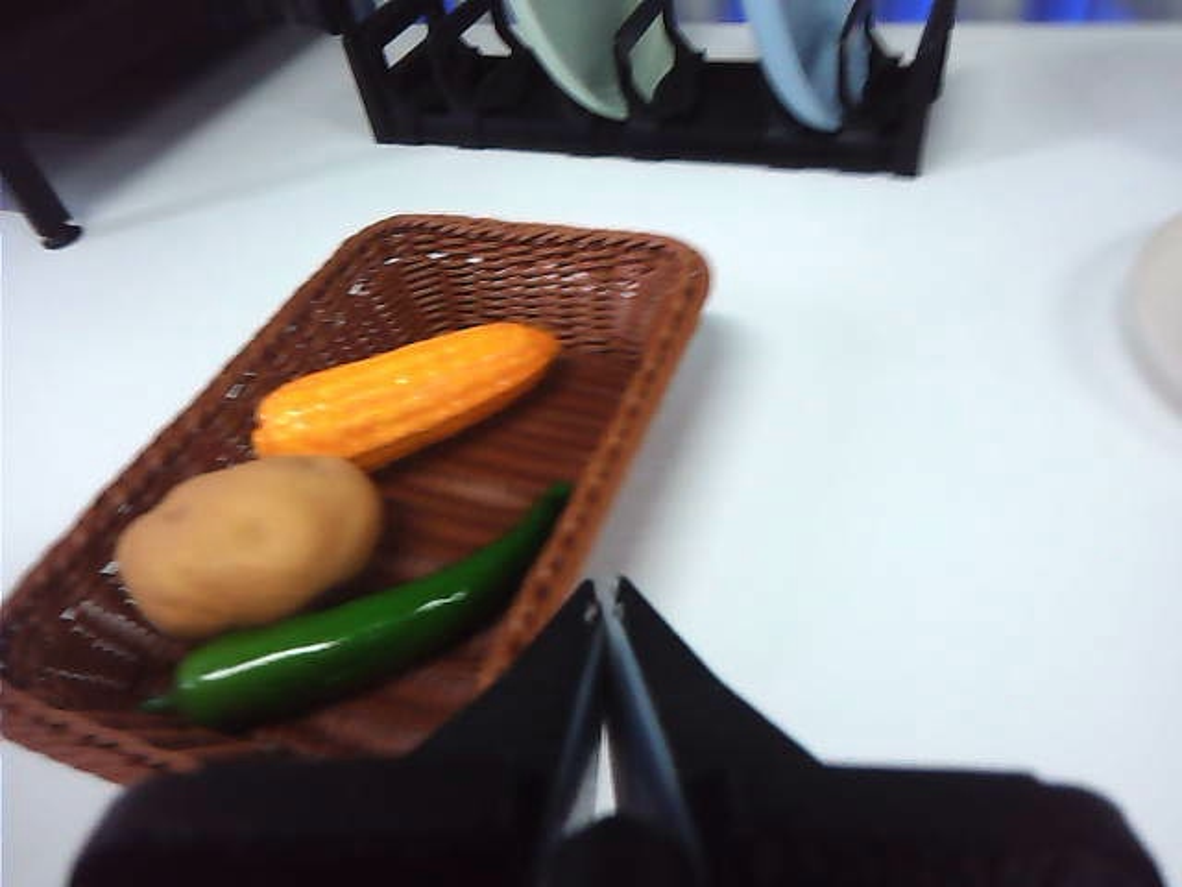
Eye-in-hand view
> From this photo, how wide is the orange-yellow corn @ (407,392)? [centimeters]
From the image, the width of the orange-yellow corn @ (407,392) is estimated at 4.6 centimeters.
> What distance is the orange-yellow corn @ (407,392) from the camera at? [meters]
The distance from the camera to the orange-yellow corn @ (407,392) is 0.362 meters.
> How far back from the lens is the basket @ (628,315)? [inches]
The camera sees the basket @ (628,315) at a depth of 16.5 inches.
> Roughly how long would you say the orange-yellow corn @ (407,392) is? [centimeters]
The real-world length of the orange-yellow corn @ (407,392) comes to approximately 13.9 centimeters.
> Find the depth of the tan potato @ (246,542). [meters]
From the lens, the tan potato @ (246,542) is about 0.289 meters away.
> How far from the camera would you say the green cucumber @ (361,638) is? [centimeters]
Seen from the camera, the green cucumber @ (361,638) lies at a depth of 29.1 centimeters.
